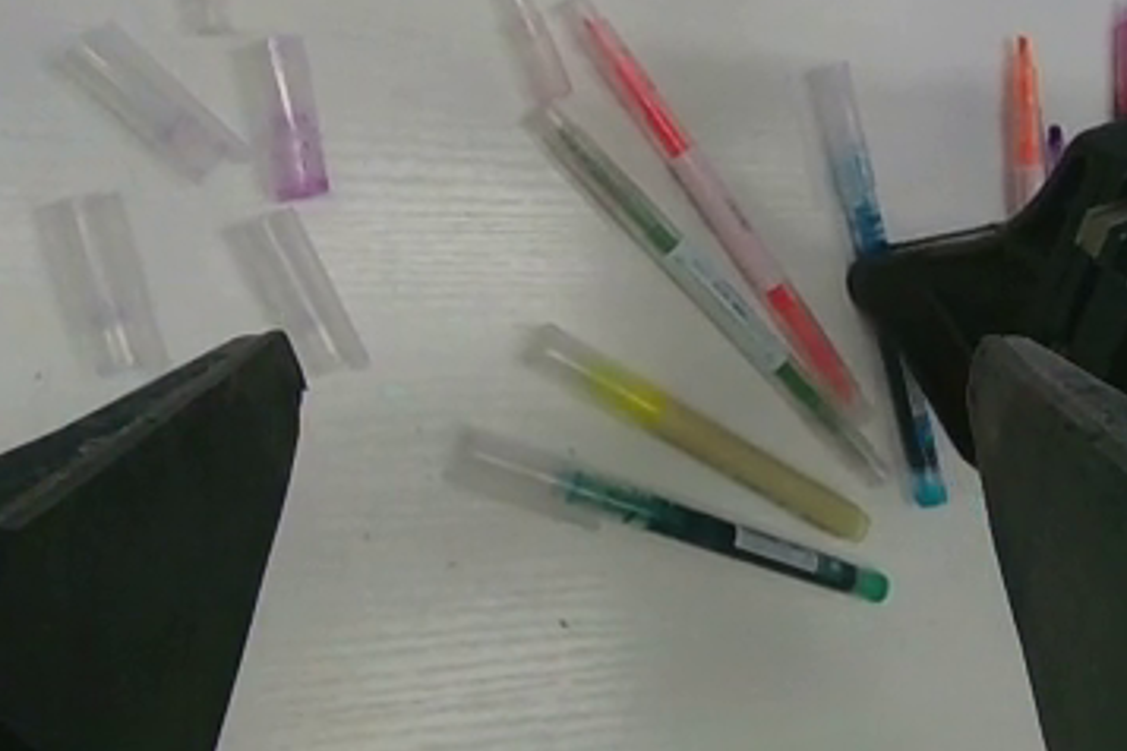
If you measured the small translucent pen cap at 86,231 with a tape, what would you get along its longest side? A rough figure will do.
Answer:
40 mm
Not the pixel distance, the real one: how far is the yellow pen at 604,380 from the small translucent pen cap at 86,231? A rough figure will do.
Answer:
132 mm
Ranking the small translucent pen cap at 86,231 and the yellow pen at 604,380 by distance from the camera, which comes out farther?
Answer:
The yellow pen
